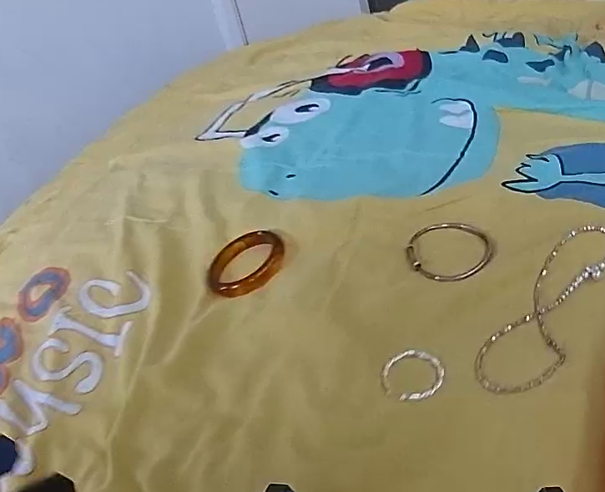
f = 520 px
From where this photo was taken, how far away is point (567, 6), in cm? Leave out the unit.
92
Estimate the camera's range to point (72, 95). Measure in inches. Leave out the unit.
70
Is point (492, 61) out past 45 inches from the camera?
No
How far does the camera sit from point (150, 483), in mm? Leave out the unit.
311
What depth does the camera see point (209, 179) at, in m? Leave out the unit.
0.64
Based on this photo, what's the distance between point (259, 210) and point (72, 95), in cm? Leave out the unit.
161
